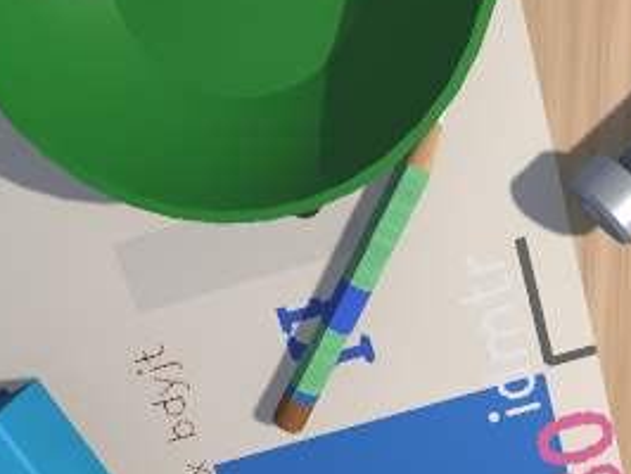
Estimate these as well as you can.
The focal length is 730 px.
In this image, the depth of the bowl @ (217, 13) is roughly 20.6 cm.
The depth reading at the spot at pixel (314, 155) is 19.3 cm.
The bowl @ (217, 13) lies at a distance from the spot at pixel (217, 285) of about 7.7 cm.
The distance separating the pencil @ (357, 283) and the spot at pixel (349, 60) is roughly 6.2 cm.
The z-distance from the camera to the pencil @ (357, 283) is 21.2 cm.
